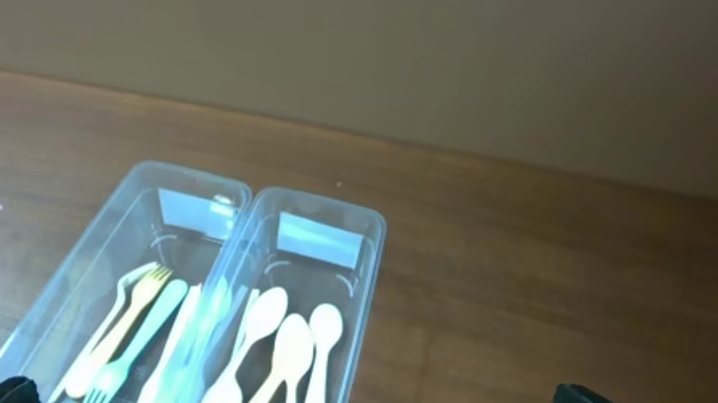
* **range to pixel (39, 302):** 41.6 cm
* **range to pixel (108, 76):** 73.7 cm
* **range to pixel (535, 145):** 72.7 cm
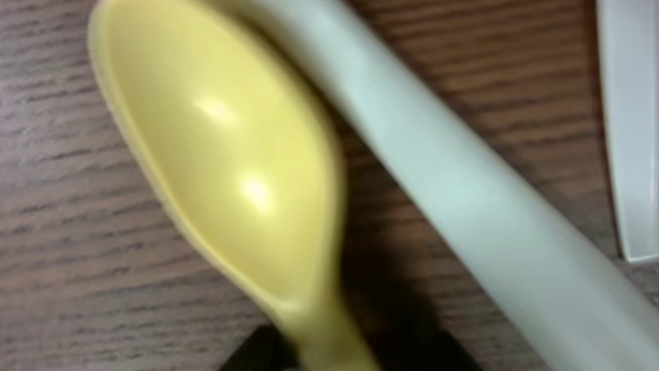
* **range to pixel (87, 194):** 9.5 cm
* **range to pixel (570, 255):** 8.8 cm
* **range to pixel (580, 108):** 8.4 cm
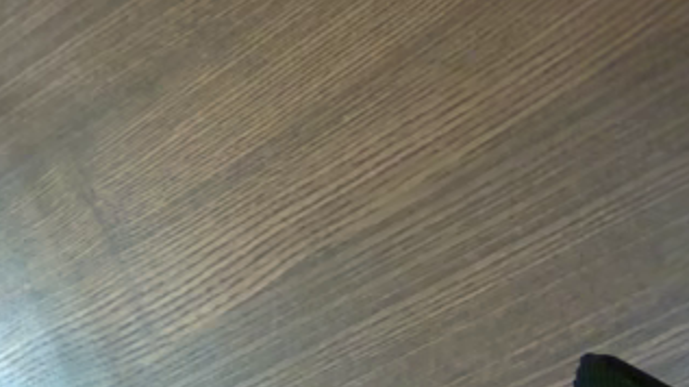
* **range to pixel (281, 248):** 29.4 cm
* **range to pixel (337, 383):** 28.9 cm
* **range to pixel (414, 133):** 28.9 cm
